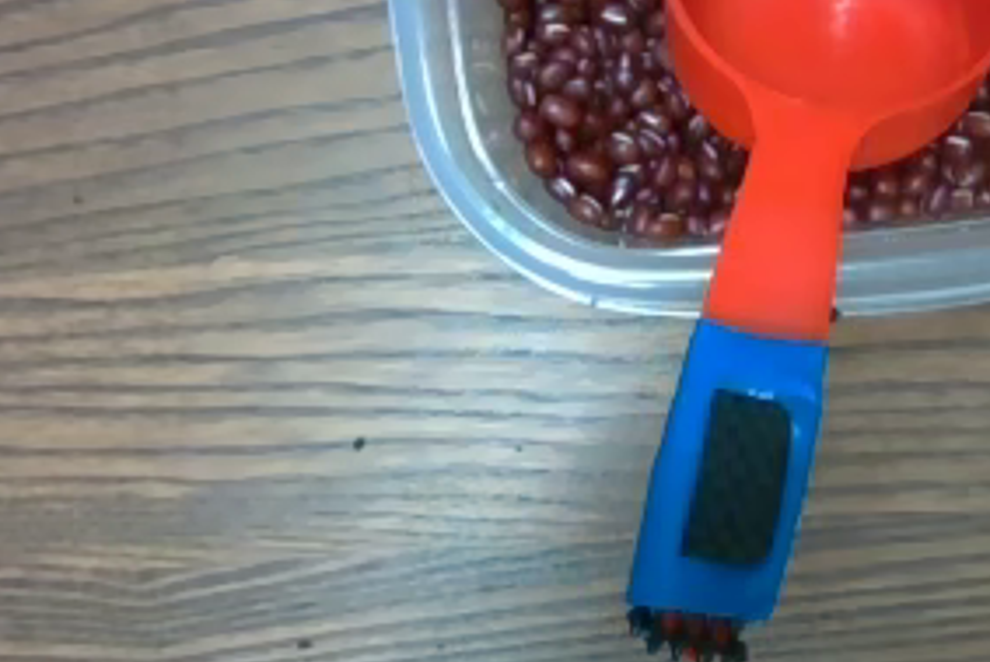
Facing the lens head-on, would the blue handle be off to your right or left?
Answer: left
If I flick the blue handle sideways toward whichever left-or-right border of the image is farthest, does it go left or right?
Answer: left
